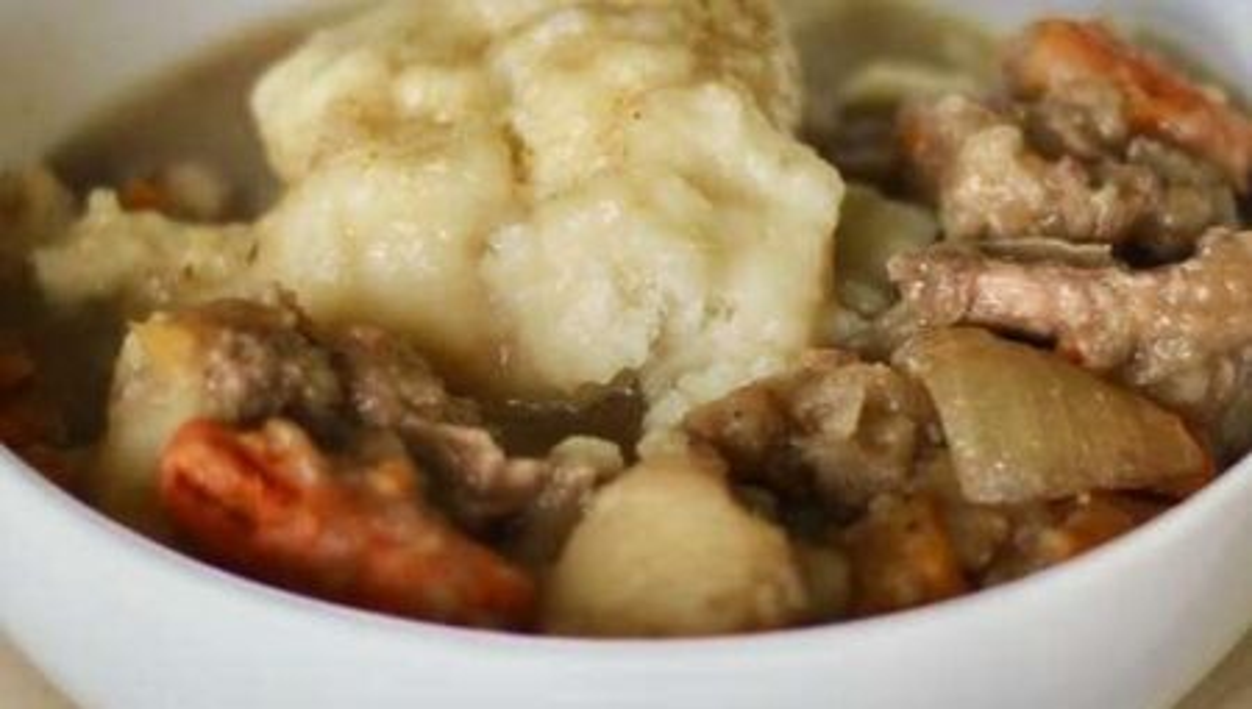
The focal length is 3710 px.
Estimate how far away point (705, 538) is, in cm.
37.9
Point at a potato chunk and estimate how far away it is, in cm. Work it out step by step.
Position in the image: (674, 560)
Edges: (557, 565), (794, 560)
Size in pixels = √((794 − 557)² + (565 − 560)²) = 237 px
True size ≈ 2.4 cm
Depth = focal length × true size ÷ size in pixels = 3710 × 2.4 ÷ 237 = 37.6 cm
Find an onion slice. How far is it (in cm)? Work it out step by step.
Position in the image: (1044, 424)
Edges: (900, 360), (1206, 476)
Size in pixels = √((1206 − 900)² + (476 − 360)²) = 327 px
True size ≈ 3.5 cm
Depth = focal length × true size ÷ size in pixels = 3710 × 3.5 ÷ 327 = 39.7 cm
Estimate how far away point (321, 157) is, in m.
0.450
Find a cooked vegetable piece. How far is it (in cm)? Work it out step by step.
Position in the image: (332, 526)
Edges: (162, 460), (532, 607)
Size in pixels = √((532 − 162)² + (607 − 460)²) = 398 px
True size ≈ 4.1 cm
Depth = focal length × true size ÷ size in pixels = 3710 × 4.1 ÷ 398 = 38.2 cm
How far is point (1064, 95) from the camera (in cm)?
46.6
